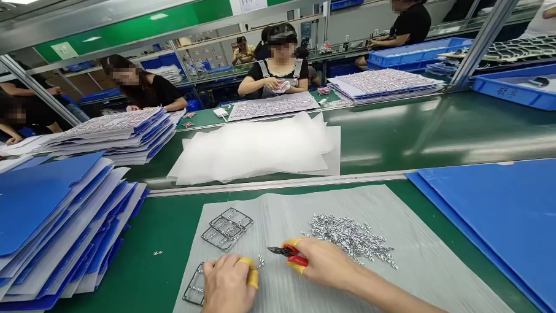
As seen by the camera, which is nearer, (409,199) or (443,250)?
(443,250)

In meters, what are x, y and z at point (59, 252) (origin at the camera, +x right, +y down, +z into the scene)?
(-0.423, 0.247, 0.284)

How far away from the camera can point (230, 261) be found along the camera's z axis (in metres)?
0.30

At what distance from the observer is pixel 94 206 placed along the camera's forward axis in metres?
0.39

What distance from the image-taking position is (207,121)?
119.3 cm

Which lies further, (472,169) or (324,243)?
(472,169)

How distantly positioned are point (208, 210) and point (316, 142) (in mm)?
492

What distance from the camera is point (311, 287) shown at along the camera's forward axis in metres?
0.32

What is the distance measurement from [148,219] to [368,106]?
1228 mm

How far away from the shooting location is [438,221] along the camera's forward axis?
0.45 meters

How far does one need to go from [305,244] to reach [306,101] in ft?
3.51

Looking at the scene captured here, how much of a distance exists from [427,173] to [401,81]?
0.85 metres

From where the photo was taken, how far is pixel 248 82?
130.8cm

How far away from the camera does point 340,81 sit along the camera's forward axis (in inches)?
51.91

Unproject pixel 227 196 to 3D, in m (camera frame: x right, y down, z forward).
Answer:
(-0.155, 0.162, 0.555)

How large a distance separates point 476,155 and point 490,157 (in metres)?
0.10

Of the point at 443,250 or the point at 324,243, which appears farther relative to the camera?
the point at 443,250

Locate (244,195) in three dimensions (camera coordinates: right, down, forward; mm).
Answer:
(-98, 152, 537)

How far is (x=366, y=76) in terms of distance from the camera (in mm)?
1312

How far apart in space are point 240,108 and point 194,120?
1.116ft

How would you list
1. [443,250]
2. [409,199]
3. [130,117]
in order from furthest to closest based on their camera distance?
[130,117] > [409,199] > [443,250]

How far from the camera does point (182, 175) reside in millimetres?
655

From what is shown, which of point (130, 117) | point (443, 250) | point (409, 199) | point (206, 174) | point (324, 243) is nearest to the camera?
point (324, 243)
